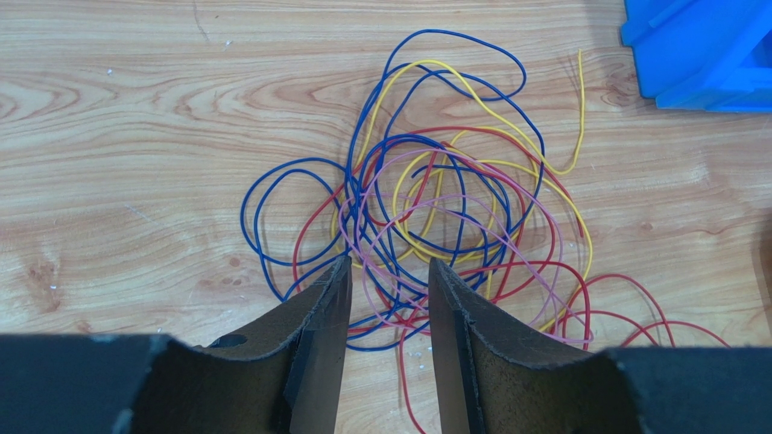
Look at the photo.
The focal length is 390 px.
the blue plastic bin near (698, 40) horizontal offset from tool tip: 19 cm right
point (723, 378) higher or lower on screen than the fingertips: lower
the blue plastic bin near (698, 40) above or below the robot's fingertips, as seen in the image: above
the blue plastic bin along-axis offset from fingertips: 16 cm
